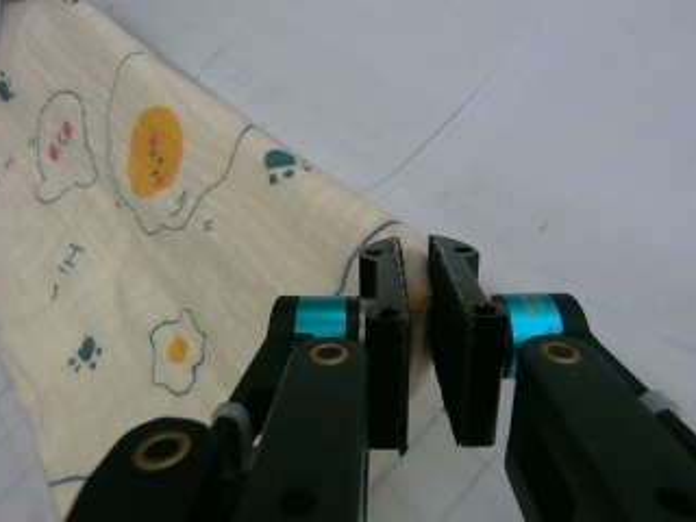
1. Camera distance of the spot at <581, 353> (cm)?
6.8 cm
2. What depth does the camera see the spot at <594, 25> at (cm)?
19.3 cm
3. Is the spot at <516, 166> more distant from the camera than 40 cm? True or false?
false
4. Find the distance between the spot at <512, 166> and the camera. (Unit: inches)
6.8 in
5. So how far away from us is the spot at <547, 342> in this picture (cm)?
7.1 cm
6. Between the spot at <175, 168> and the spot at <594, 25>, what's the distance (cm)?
18.9 cm
